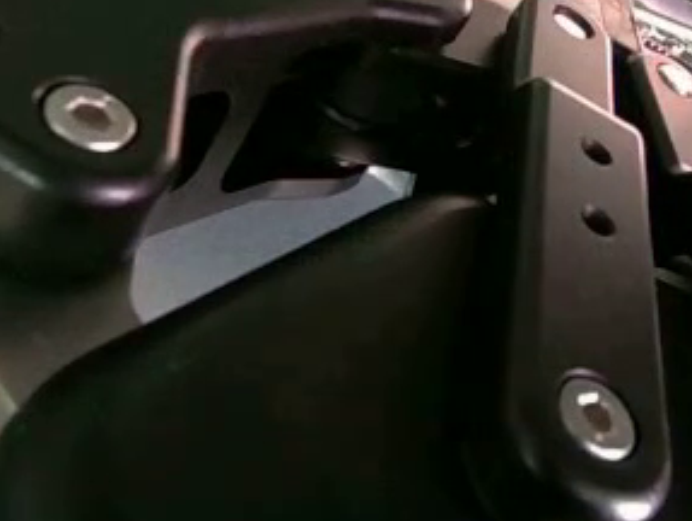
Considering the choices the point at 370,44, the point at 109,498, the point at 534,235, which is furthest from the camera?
the point at 370,44

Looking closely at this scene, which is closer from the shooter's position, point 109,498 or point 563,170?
point 109,498

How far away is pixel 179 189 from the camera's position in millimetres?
100

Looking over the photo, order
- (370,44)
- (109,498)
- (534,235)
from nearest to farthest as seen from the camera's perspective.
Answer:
(109,498), (534,235), (370,44)

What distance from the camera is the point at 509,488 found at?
6.7 cm

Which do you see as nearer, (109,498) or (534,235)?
(109,498)

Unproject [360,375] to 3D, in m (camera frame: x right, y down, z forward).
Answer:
(0.001, 0.009, 0.074)

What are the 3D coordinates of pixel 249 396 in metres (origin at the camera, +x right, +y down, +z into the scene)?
(-0.006, 0.009, 0.069)

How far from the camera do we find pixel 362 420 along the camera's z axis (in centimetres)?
7.2

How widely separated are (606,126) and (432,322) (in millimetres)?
35

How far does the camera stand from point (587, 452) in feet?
0.22

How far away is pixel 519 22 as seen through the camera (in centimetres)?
11.6

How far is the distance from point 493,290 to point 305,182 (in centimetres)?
4.0

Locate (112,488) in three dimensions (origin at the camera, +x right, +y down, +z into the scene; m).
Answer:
(-0.014, 0.013, 0.062)

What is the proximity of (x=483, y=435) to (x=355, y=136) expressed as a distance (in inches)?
2.10

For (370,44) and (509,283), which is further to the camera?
(370,44)

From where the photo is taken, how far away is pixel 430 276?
8.5 cm

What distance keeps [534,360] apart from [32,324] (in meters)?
0.04

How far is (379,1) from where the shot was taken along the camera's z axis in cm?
10.6

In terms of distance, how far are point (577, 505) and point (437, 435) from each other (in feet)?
0.04

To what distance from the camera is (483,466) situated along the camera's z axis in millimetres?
69

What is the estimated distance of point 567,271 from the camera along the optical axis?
0.08 metres

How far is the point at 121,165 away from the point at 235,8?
26 mm
